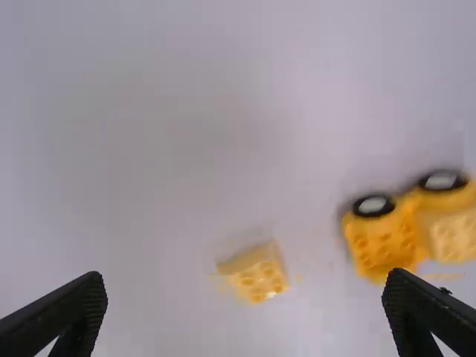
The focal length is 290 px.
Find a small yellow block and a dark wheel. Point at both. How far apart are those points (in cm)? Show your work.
Small yellow block: pixel (255, 271), depth ≈ 20.6 cm
Dark wheel: pixel (372, 206), depth ≈ 19.8 cm
Gap in the image plane ≈ 9.3 cm
Depth gap = 20.6 - 19.8 = 0.8 cm
Total distance = √(gap in the image plane² + depth gap²) = √(9.3² + 0.8²) = 9.3 cm
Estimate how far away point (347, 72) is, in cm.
18.4
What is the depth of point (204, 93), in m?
0.187
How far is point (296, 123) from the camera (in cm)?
19.4
